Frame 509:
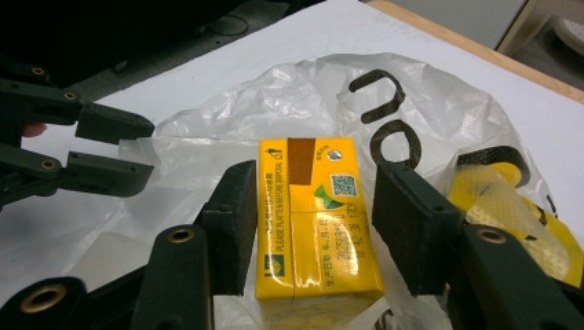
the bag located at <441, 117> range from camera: 0.133 metres
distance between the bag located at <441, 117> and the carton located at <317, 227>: 0.078 metres
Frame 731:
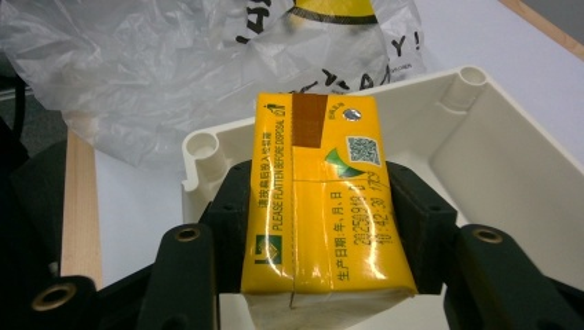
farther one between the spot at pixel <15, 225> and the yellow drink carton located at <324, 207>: the spot at pixel <15, 225>
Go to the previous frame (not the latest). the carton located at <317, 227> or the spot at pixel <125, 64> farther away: the spot at pixel <125, 64>
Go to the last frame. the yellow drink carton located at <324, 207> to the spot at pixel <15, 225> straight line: 0.344 metres
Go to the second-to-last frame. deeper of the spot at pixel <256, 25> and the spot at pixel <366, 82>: the spot at pixel <256, 25>
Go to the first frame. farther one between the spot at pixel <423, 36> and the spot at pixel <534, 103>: the spot at pixel <423, 36>
